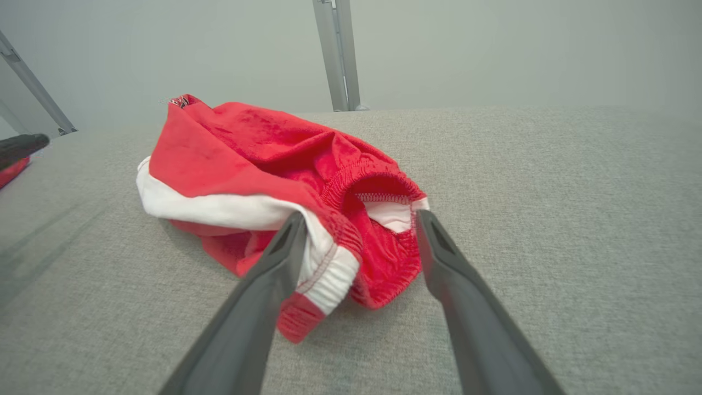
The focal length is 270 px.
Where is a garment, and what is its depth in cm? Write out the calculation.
Location: (247, 165)
Edge pixels: (224, 265), (343, 133)
Apparent size = sqrt((343 - 224)**2 + (265 - 133)**2) = 178 px
Physical size ~ 11.6 cm
Distance from the camera = focal length * physical size / apparent size = 270 * 11.6 / 178 = 17.6 cm
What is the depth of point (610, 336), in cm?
12.6
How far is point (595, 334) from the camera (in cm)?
12.8
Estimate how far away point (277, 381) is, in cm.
13.1
